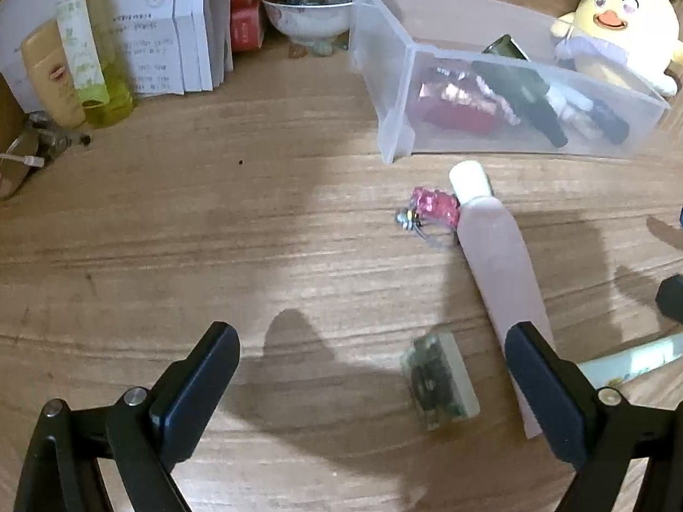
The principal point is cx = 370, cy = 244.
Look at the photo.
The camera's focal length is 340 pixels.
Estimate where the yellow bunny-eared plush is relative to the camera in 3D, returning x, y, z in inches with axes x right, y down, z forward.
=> (11.6, -10.2, 9.8)
